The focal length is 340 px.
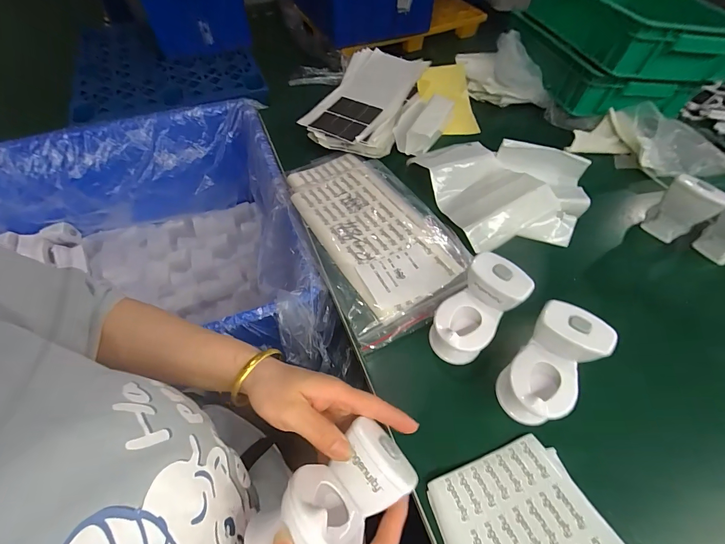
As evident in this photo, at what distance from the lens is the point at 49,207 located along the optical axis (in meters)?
0.737

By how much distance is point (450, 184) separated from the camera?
1.765ft

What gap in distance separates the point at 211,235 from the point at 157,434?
0.719 m

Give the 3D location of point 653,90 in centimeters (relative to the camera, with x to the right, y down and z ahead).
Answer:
(49.7, -31.1, 58.2)

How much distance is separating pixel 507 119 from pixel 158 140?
714 millimetres

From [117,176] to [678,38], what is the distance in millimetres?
1010

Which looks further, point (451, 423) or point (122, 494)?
point (451, 423)

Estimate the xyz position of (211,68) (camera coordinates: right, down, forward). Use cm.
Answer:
(-86.8, -117.2, 195.6)

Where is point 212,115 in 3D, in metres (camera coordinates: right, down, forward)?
(-0.325, -0.339, 0.738)

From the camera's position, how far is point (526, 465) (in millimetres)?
332

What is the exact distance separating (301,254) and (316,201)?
0.091 meters

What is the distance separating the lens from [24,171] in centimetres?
66.9

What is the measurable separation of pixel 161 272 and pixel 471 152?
0.737 m

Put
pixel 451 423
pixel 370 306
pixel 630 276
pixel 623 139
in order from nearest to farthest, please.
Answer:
pixel 451 423, pixel 370 306, pixel 630 276, pixel 623 139

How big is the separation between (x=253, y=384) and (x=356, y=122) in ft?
1.580

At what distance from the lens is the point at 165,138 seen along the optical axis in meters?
0.703

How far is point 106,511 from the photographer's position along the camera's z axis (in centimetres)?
17.8

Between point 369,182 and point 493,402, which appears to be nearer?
point 493,402

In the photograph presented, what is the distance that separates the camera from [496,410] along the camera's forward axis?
0.373 metres

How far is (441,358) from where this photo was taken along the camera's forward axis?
40.2cm

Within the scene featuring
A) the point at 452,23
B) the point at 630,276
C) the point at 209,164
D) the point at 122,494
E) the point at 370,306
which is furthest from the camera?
the point at 452,23

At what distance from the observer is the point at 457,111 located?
67.0 centimetres
